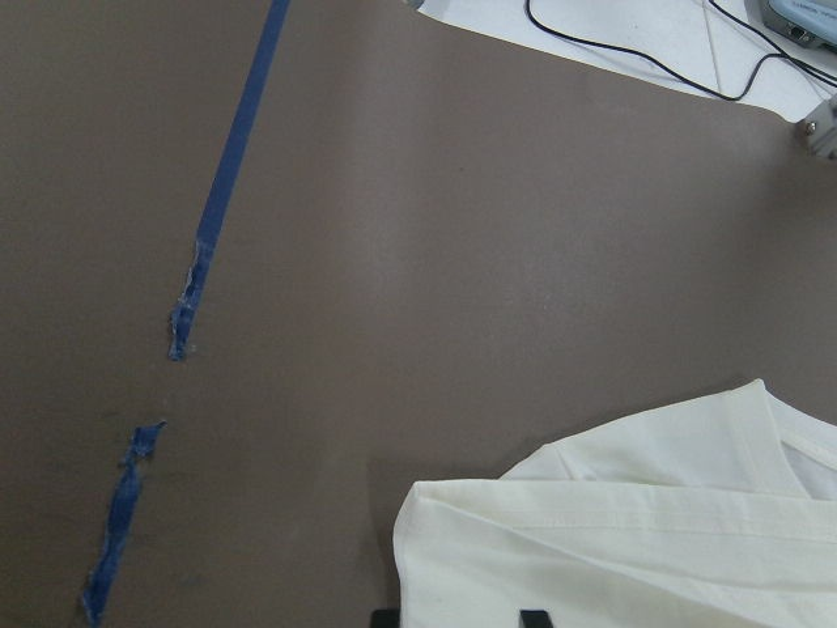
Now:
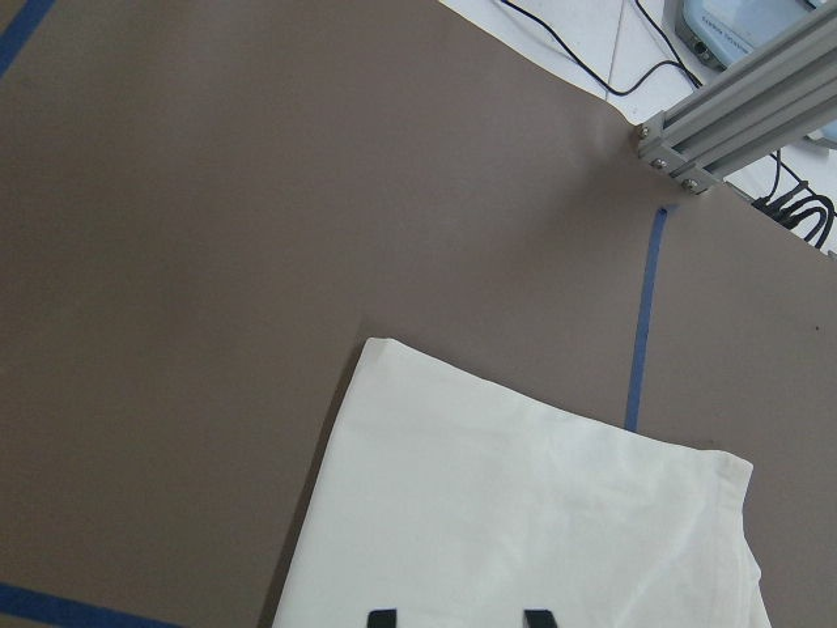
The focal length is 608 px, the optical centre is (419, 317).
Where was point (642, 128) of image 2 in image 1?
[807, 124]
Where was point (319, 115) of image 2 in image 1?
[501, 198]
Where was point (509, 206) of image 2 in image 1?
[708, 237]
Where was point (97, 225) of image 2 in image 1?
[340, 362]
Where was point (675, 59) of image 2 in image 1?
[775, 50]
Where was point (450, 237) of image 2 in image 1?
[664, 285]
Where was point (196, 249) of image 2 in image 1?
[434, 361]
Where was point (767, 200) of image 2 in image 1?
out of view
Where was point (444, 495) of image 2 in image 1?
[762, 571]
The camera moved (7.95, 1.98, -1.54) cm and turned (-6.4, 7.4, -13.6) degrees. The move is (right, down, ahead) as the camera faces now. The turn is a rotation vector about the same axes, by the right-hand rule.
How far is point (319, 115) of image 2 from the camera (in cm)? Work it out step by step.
In image 1: (501, 198)
Lens distortion: small
With the camera's turn undone = (501, 198) rotated by (6.4, -7.4, 13.6) degrees = (458, 142)
Parallax in x = 458 - 319 = 139 px
Pixels from centre = 458 - 419 = 39 px
Depth = (focal length * move right - pixels from centre * move ahead) / parallax = (608 * 7.95 - 39 * (-1.54)) / 139 = (4833.6 - (-60.06)) / 139 = 4893.66 / 139 = 35.2 cm
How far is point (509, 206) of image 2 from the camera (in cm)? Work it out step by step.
In image 1: (708, 237)
Lens distortion: small
With the camera's turn undone = (708, 237) rotated by (6.4, -7.4, 13.6) degrees = (639, 232)
Parallax in x = 639 - 509 = 130 px
Pixels from centre = 639 - 419 = 220 px
Depth = (focal length * move right - pixels from centre * move ahead) / parallax = (608 * 7.95 - 220 * (-1.54)) / 130 = (4833.6 - (-338.8)) / 130 = 5172.4 / 130 = 39.8 cm
